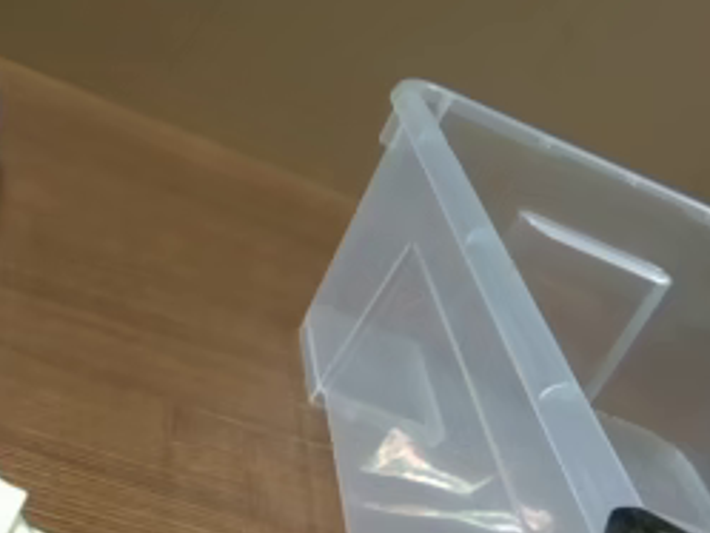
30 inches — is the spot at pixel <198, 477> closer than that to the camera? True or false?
true
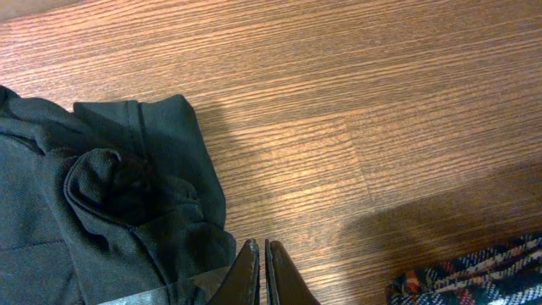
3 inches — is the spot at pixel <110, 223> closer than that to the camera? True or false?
false
